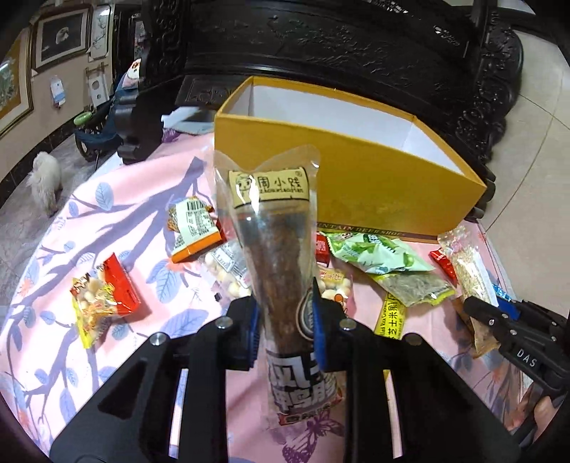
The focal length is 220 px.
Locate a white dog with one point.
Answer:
(45, 182)

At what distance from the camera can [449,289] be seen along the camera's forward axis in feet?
0.542

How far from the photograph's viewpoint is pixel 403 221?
23.2cm

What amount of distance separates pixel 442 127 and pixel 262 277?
1.815 feet

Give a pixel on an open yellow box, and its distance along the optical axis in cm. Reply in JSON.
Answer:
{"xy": [392, 185], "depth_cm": 19.3}

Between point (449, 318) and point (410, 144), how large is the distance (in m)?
0.323

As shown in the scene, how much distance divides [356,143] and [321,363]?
0.517 feet

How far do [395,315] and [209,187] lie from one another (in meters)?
0.258

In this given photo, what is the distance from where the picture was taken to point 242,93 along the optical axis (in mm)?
249

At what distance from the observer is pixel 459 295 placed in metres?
0.208

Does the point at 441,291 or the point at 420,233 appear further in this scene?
the point at 420,233

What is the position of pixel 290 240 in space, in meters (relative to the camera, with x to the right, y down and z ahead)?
(0.003, 0.006, 0.091)

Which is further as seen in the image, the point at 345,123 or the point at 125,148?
the point at 345,123

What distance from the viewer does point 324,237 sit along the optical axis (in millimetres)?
223

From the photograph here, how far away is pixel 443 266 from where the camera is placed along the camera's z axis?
0.754 feet

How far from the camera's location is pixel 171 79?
0.299 meters

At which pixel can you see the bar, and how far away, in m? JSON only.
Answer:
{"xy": [467, 264], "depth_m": 0.148}

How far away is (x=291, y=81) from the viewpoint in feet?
1.006

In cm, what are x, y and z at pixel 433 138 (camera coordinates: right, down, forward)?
(25.1, -14.8, 28.5)

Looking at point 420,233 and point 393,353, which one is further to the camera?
point 420,233

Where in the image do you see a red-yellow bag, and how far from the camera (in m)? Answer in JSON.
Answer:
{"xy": [103, 296], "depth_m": 0.128}
